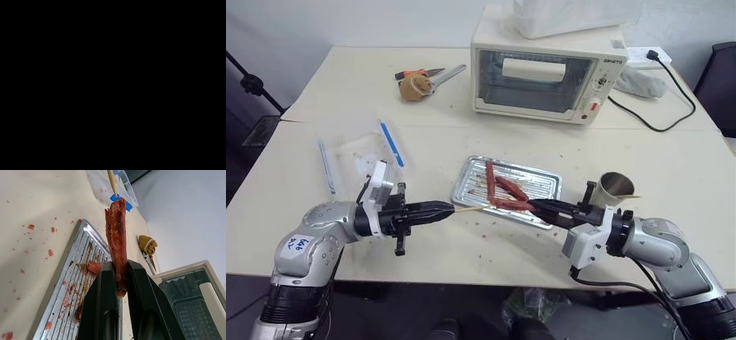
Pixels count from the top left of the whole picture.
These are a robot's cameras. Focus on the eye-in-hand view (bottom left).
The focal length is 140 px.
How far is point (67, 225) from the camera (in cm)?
22.1
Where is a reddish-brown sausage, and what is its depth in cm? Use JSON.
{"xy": [118, 233], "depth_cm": 9.1}
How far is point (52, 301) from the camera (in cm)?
14.9
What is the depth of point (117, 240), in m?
0.089
